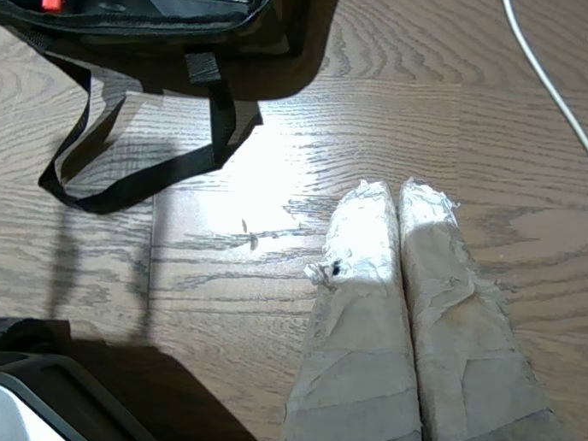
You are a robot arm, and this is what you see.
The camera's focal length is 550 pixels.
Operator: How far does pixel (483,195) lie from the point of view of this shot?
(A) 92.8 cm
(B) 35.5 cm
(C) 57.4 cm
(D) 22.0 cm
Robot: C
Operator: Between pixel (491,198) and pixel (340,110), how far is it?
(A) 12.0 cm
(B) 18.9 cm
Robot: B
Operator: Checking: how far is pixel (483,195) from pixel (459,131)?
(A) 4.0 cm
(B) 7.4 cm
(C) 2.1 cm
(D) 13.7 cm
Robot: B
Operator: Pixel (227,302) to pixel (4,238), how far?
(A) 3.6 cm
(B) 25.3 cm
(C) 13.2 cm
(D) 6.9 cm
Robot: B
